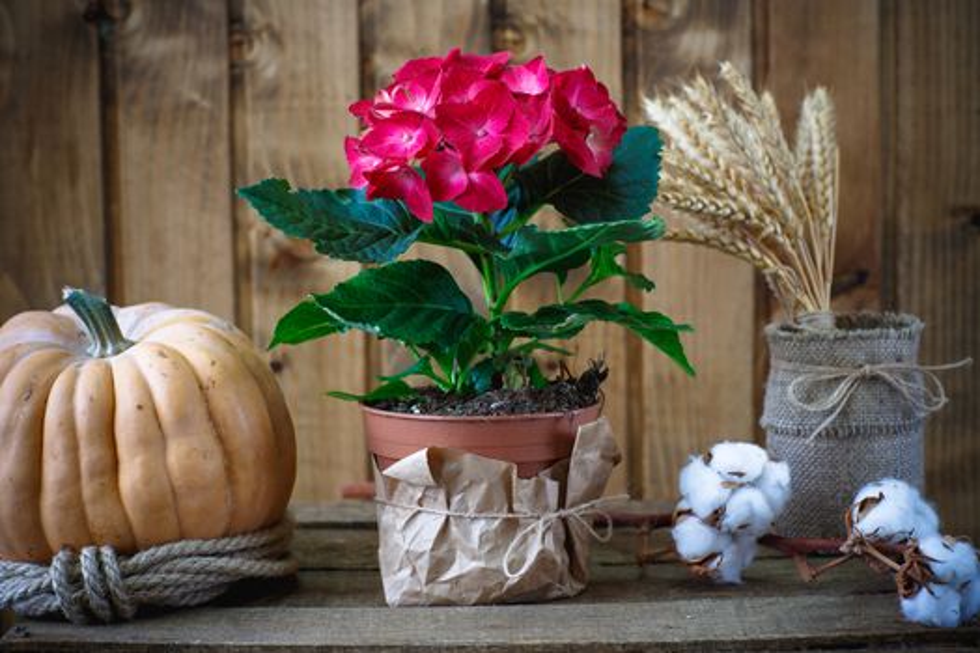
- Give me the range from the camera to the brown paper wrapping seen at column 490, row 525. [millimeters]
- The depth is 901 mm.
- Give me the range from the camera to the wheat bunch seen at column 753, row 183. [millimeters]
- The depth is 1012 mm.
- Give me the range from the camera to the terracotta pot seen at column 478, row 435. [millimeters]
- The depth is 896 mm.
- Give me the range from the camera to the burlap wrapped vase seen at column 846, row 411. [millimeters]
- The depth is 1003 mm.
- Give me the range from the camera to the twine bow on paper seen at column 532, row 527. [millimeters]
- The depth is 904 mm.
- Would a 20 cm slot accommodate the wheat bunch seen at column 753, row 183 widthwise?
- yes
